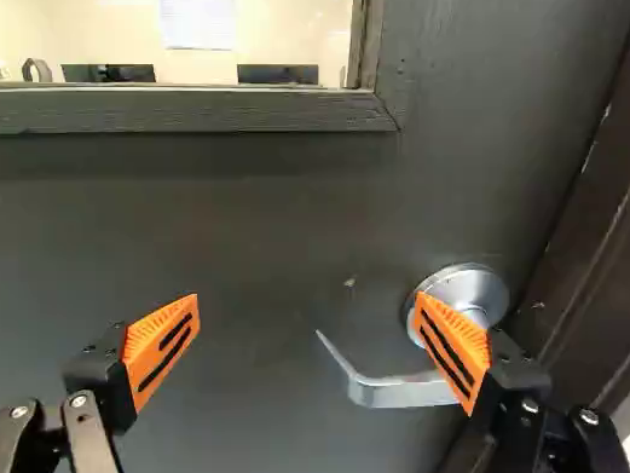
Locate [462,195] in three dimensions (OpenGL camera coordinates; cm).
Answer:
(10.5, 3.0, -21.2)

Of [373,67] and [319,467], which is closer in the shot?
[373,67]

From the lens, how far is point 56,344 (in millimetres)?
220

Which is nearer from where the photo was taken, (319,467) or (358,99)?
(358,99)

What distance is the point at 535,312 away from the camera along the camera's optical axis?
0.817 feet

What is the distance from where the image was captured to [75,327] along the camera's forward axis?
217 millimetres

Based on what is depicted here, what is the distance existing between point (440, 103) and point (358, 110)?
0.184 ft

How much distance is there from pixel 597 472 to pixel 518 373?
0.119ft

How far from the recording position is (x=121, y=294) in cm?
21.1

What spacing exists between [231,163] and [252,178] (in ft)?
0.051

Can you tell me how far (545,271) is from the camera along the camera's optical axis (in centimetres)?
23.8

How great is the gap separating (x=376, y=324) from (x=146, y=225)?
0.655ft

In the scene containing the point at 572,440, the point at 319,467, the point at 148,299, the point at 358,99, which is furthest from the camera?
the point at 319,467

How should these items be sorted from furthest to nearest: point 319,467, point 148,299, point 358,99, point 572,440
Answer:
point 319,467 → point 148,299 → point 358,99 → point 572,440

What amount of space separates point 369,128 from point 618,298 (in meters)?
0.198

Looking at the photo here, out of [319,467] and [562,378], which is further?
[319,467]

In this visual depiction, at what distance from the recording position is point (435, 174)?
203 mm

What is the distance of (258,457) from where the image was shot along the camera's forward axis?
0.324 meters

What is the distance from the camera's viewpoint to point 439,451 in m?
0.366

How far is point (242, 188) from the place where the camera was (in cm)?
18.9

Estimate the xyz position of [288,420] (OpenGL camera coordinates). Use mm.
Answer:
(-29, -193, -301)

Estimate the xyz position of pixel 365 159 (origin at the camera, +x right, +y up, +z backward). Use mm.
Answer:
(33, 51, -192)

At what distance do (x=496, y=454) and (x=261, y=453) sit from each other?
312mm
